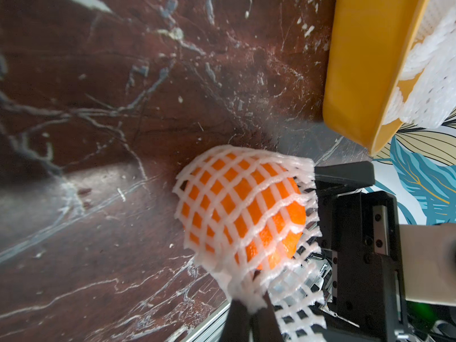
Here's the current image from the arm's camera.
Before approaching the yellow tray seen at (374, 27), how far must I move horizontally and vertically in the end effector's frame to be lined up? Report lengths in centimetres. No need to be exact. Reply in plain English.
The alignment correction needed for the yellow tray seen at (374, 27) in gripper coordinates is 9 cm to the right and 11 cm up.

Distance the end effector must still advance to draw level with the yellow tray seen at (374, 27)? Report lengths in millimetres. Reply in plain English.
For the fingertips to be even with the yellow tray seen at (374, 27), the arm must advance 101 mm.

